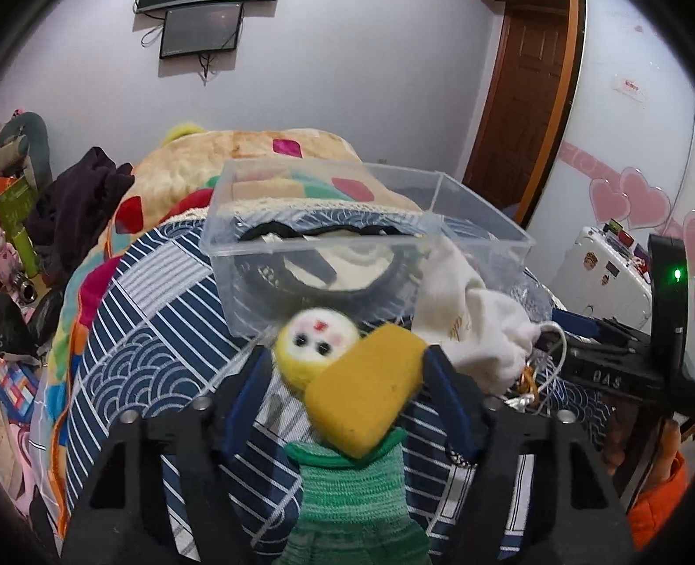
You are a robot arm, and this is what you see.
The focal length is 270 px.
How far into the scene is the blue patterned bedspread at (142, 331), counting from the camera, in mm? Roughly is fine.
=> 146 millimeters
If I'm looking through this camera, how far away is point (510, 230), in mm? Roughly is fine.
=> 217 millimeters
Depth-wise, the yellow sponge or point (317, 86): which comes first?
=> the yellow sponge
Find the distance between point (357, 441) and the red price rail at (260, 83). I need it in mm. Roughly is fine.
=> red price rail not found
